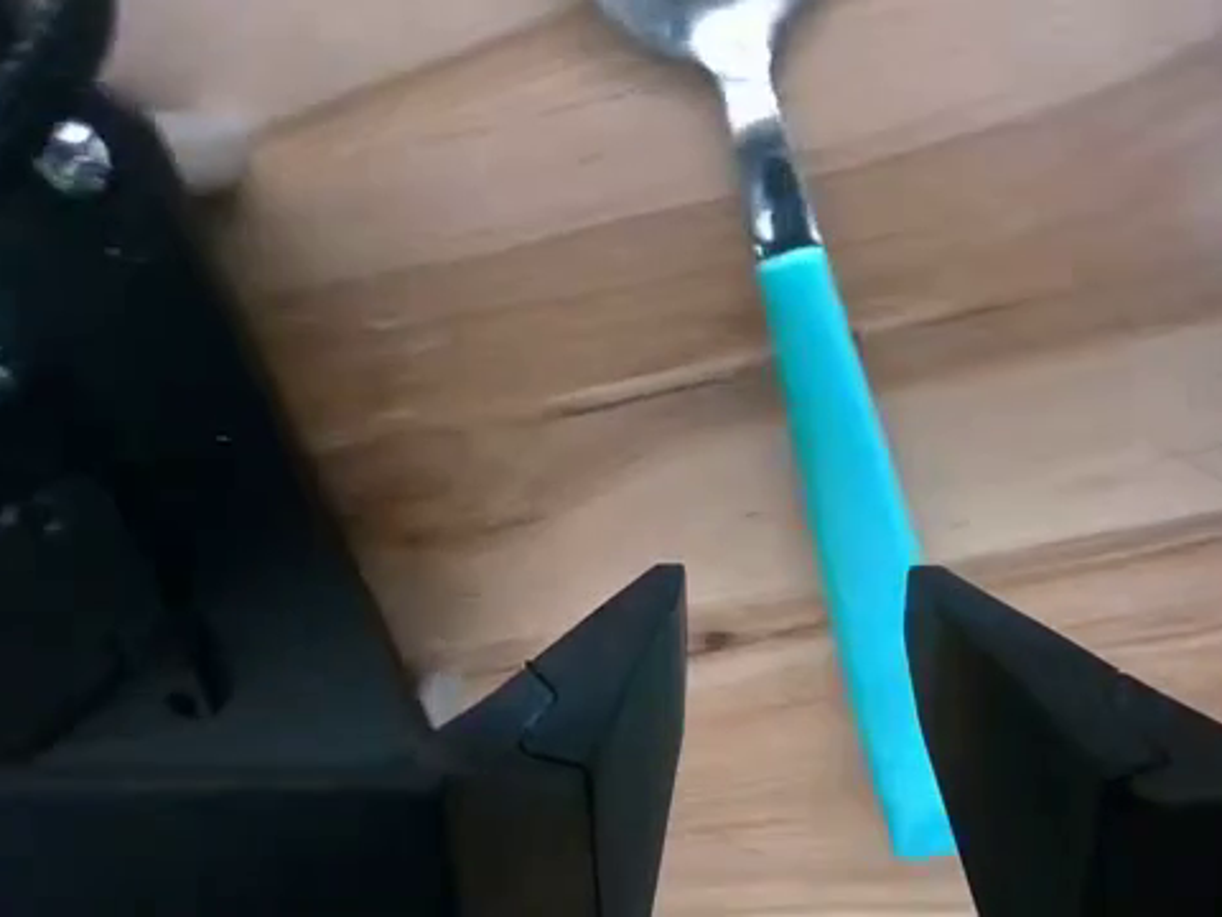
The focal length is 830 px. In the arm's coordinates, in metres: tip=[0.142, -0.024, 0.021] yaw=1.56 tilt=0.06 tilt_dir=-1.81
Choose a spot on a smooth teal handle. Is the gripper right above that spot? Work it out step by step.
Smooth teal handle: pixel (859, 518)
Where the gripper would land: (802, 508)
Gap right in the image ≈ 0.009 m
Gap up in the image ≈ -0.001 m
Image right, in the arm's axes = (cos(yaw), sin(yaw)) = (cos(1.56), sin(1.56)) = (0.011, 1.000)
Image up, in the arm's axes = (-sin(yaw), cos(yaw)) = (-1.000, 0.011)
Move = gap right * image right + gap up * image up = 0.009 * (0.011, 1.000) + (-0.001) * (-1.000, 0.011) = (0.001, 0.009) m
Target = tip + move = (0.142, -0.024) + (0.001, 0.009) = (0.143, -0.015) m
Distance to move = sqrt(0.001^2 + 0.009^2) = 0.009 m
Lined up (within 0.02 m)? 0.009 < 0.02, so yes
